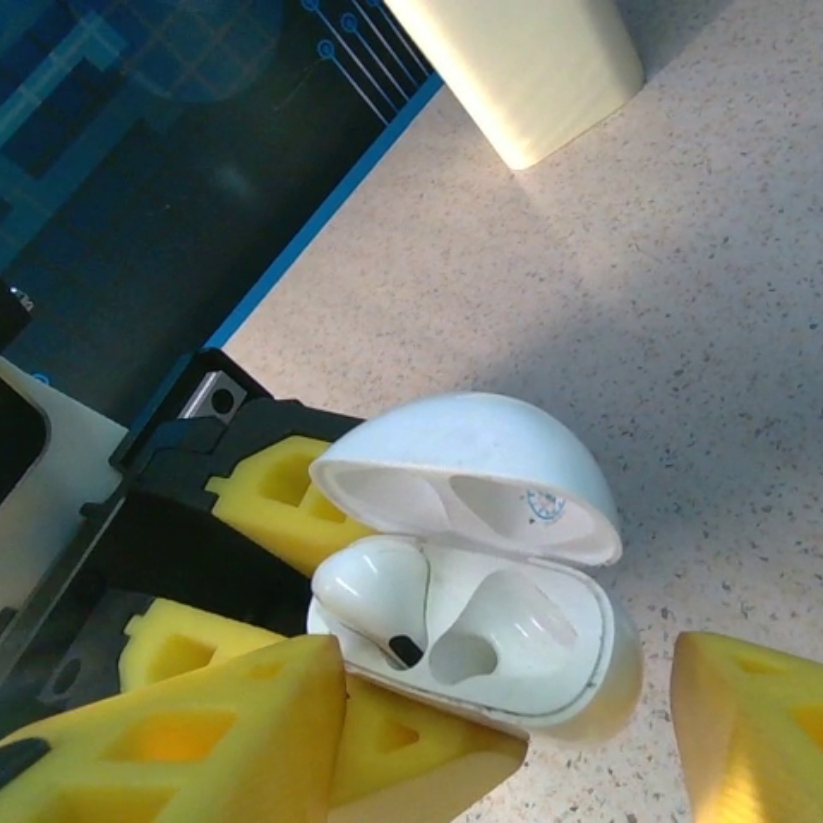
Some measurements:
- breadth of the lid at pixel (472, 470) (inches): 0.8
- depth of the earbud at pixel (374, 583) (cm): 9.1
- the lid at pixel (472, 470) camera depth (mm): 81
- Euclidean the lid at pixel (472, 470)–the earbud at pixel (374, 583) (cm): 2.3
